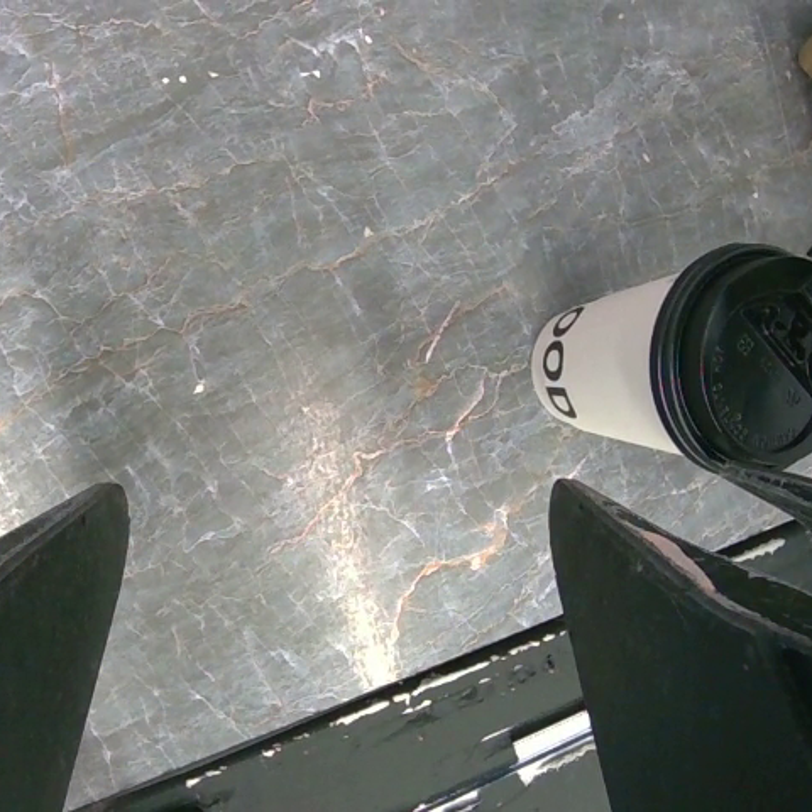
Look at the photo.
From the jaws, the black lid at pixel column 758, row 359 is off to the right as seen in the photo.
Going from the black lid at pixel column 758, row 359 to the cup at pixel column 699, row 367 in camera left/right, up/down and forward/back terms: 2.5 cm left, 0.3 cm down and 0.6 cm back.
